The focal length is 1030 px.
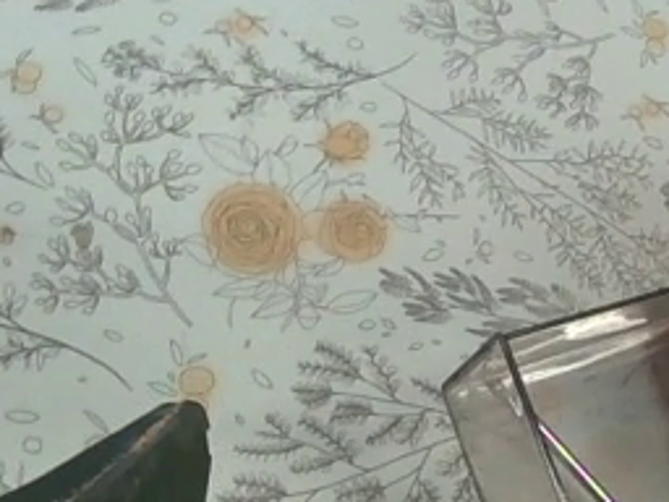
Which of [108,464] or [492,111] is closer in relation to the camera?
[108,464]

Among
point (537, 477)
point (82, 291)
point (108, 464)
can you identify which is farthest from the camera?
point (82, 291)

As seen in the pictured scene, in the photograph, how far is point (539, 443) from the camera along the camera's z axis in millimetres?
253

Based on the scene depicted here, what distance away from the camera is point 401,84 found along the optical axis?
448mm

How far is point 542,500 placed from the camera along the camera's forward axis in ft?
0.858

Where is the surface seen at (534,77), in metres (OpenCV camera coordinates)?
(0.091, -0.078, 0.461)

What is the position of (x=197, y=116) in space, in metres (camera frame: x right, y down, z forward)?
(-0.054, -0.054, 0.428)

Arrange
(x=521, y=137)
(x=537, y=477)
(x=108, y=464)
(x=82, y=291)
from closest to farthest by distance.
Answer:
(x=108, y=464), (x=537, y=477), (x=82, y=291), (x=521, y=137)

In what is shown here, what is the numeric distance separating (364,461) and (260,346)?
0.060 meters

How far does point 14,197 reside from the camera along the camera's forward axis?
40.5cm

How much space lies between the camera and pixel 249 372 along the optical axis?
0.395m

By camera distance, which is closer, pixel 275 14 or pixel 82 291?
pixel 82 291

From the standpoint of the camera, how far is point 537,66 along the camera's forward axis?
46.3 cm

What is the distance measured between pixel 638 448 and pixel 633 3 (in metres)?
0.214

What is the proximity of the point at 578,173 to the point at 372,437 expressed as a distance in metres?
0.151

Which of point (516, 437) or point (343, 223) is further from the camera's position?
point (343, 223)

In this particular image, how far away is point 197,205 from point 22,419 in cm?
10.4

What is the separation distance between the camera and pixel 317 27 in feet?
1.481

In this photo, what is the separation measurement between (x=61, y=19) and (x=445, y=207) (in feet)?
0.569

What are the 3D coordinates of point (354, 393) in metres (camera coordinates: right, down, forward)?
(0.008, 0.056, 0.399)

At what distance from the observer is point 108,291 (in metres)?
0.398

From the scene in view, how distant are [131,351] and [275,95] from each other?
12.3cm

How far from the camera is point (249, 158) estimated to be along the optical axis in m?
0.426
